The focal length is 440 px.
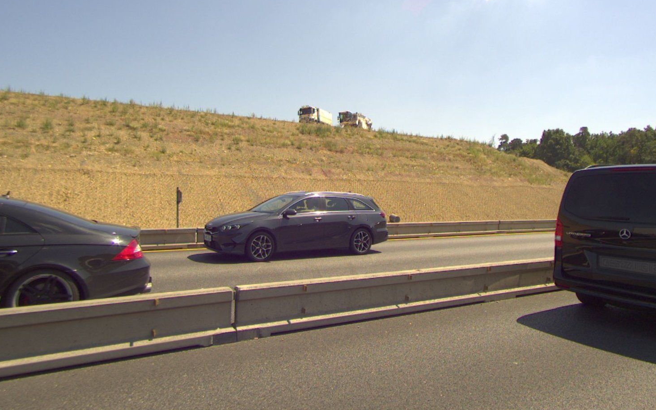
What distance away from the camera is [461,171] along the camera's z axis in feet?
197

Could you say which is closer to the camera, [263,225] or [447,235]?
[263,225]

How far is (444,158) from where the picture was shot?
69.5 metres

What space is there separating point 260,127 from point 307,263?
49473 millimetres

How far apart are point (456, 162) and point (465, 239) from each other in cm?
5891

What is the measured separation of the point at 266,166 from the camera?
43.6 m

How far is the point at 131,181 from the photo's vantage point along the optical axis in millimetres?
34261

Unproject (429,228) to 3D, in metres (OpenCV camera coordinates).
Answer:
(3.59, 0.80, 15.68)

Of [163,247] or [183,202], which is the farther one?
[183,202]

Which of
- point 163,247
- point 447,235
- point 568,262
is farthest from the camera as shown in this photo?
point 447,235

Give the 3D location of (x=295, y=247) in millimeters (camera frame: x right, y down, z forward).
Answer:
(-712, 887, 9731)

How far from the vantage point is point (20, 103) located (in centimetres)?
4296

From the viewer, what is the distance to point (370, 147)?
203ft

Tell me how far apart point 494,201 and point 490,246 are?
44.9m

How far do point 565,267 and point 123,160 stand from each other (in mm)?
37757

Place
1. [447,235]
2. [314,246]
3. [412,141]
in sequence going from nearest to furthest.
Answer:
[314,246], [447,235], [412,141]

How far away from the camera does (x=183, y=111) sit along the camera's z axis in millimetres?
53319

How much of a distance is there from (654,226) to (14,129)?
4756cm

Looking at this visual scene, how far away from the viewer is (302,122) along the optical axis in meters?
60.8

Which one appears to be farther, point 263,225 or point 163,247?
point 263,225

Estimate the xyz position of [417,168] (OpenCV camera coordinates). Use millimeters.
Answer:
(12071, -4749, 59621)

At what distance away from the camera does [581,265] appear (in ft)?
15.3

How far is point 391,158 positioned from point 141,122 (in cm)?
3312
